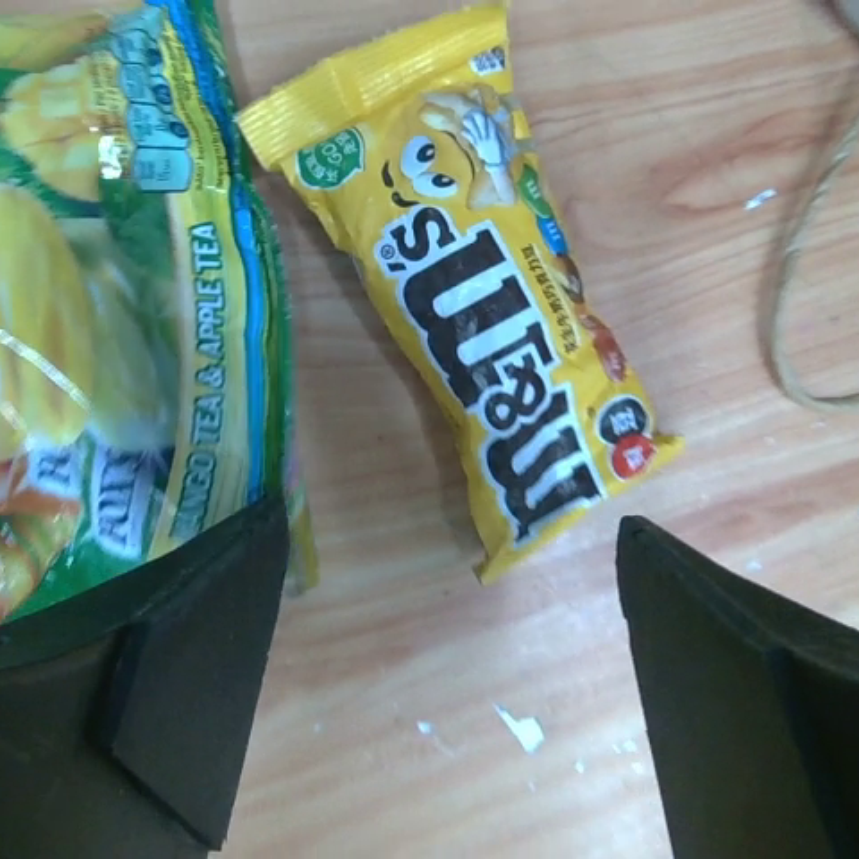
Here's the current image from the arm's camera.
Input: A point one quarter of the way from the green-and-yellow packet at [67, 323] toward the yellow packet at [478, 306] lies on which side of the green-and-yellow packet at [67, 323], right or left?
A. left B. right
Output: B
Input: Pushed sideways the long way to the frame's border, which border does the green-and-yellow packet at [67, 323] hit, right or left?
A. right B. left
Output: A
